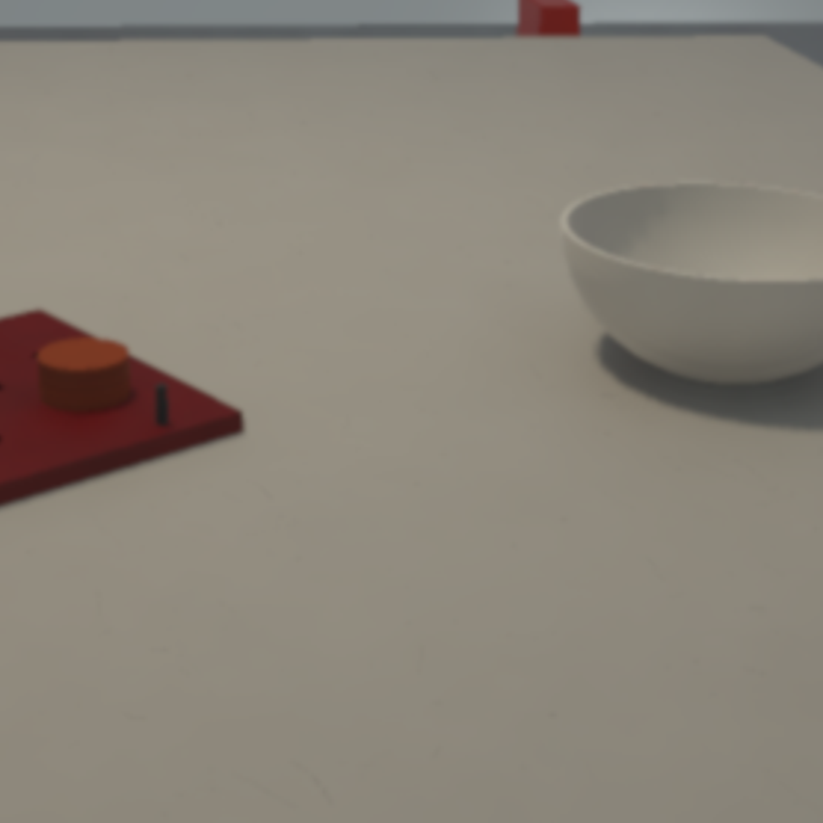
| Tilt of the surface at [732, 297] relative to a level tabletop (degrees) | 83 |
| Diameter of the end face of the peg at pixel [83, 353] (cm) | 4 |
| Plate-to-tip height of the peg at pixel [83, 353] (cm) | 2 |
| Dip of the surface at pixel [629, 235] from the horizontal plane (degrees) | 69 |
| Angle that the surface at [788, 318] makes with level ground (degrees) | 73 |
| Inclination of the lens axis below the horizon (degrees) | 23 |
